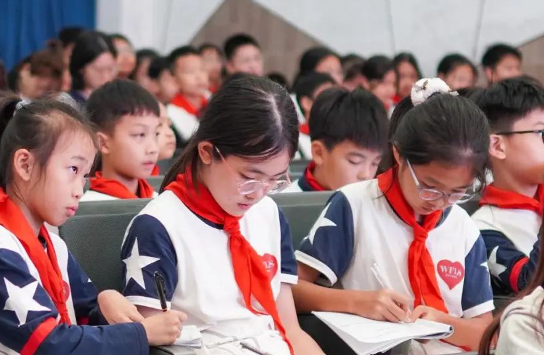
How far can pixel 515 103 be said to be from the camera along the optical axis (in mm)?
2772

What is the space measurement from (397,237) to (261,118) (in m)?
0.55

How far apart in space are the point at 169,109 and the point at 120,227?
3.67 metres

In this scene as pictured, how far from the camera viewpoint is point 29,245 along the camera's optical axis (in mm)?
1892

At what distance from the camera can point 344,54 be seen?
8.34 meters

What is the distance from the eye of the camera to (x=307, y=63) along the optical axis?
6968 millimetres

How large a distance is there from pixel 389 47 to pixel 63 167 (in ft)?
20.9

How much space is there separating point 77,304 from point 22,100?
1.55 feet

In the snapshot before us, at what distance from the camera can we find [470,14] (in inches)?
299

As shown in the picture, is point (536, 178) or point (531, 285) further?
point (536, 178)

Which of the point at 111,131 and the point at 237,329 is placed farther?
the point at 111,131

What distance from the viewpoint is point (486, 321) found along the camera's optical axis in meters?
2.38

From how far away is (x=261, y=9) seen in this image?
902 centimetres

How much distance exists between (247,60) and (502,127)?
4561mm

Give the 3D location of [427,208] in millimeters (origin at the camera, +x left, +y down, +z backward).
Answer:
(-378, 76, -2320)

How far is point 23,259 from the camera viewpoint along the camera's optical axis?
185cm

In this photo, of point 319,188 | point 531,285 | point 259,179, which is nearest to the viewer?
point 531,285

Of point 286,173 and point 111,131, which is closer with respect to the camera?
point 286,173

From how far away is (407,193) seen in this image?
2346 mm

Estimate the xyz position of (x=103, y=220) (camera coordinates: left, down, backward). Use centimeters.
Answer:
(41, 10, -231)

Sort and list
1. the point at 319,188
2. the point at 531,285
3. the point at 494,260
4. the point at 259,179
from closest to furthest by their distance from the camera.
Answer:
the point at 531,285 < the point at 259,179 < the point at 494,260 < the point at 319,188

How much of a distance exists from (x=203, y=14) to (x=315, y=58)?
9.44ft

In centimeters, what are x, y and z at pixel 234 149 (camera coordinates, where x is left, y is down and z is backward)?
(8, -6, -206)
